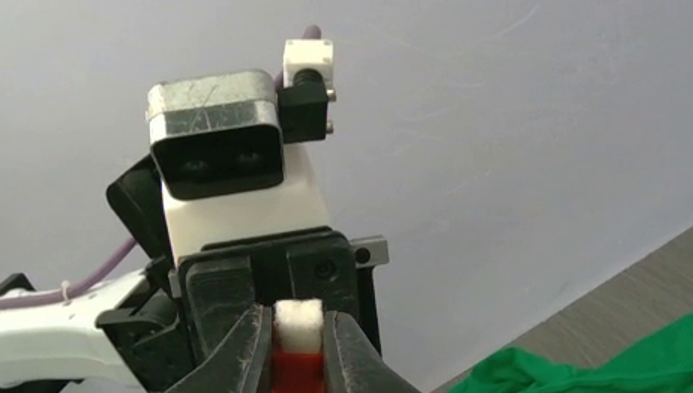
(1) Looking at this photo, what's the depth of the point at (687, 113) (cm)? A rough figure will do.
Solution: About 79 centimeters
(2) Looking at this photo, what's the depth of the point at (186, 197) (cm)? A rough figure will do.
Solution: About 23 centimeters
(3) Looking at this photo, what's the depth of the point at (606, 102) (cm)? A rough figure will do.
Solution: About 77 centimeters
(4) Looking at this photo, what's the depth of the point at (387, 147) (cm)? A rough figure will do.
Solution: About 74 centimeters
